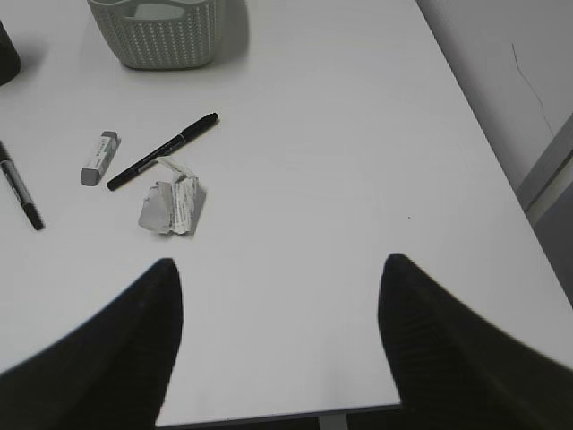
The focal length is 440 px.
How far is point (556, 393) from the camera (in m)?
0.062
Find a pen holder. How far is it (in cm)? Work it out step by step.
Pixel: (154, 35)
Opposite edges: (103, 34), (221, 34)
Span in the image = 221 - 103 = 118 px
Real span ≈ 13.0 cm
Distance from the camera = focal length * real span / span in the image = 440 * 13.0 / 118 = 48.5 cm
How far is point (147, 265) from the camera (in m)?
0.372
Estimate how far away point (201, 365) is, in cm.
32.3
